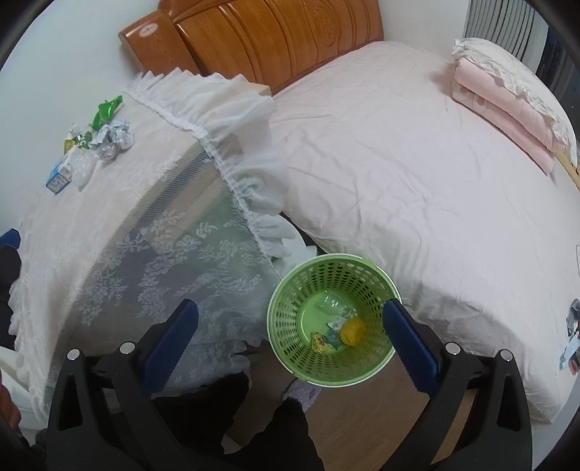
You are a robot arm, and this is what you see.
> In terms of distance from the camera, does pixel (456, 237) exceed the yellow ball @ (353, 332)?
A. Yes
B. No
B
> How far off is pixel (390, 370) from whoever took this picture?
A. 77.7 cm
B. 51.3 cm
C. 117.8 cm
A
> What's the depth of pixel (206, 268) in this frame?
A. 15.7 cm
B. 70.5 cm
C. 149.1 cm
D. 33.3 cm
D
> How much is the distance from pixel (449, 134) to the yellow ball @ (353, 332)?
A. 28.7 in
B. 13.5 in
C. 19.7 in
A
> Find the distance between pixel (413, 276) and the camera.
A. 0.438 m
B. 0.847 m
A
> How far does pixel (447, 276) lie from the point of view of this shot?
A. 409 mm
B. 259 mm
A
